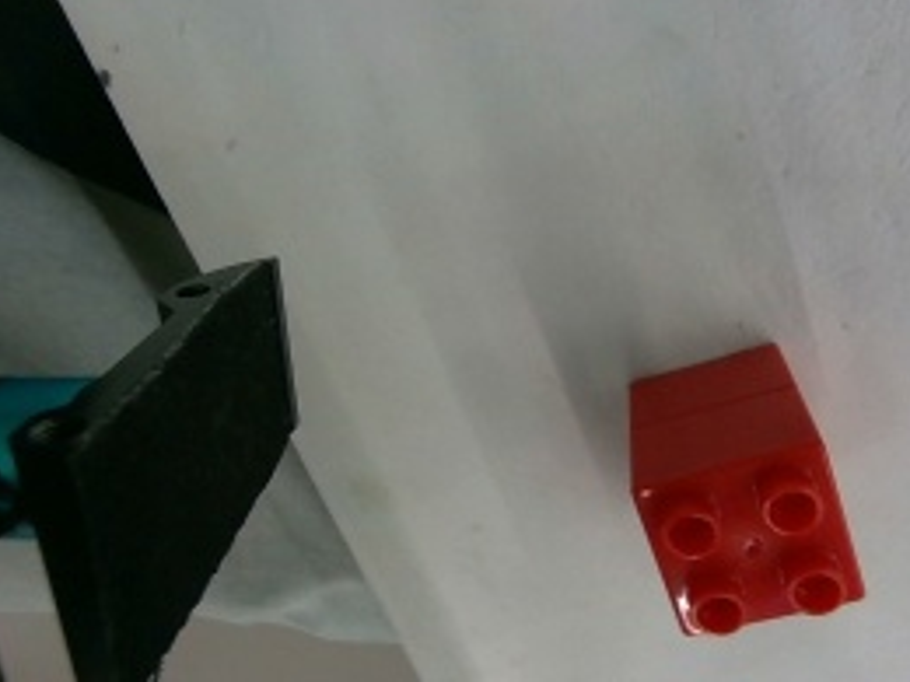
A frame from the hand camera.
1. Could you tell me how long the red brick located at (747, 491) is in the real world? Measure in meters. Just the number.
0.047
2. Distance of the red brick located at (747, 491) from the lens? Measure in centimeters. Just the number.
12.1
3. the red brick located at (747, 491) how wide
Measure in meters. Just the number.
0.031
